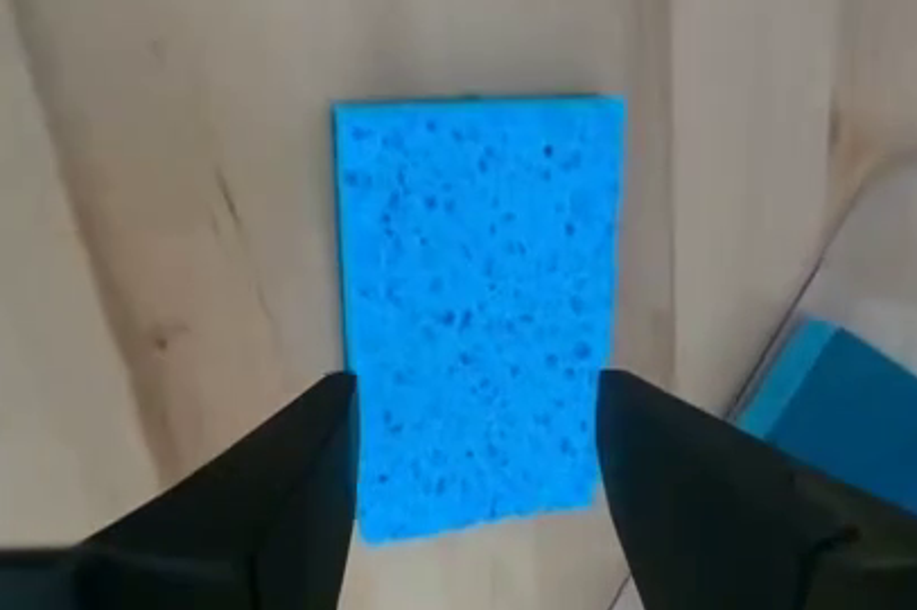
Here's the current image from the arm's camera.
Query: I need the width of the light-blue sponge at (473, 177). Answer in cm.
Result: I'd say 6.2 cm.
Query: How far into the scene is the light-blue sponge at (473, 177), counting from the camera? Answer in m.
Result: Roughly 0.155 m.
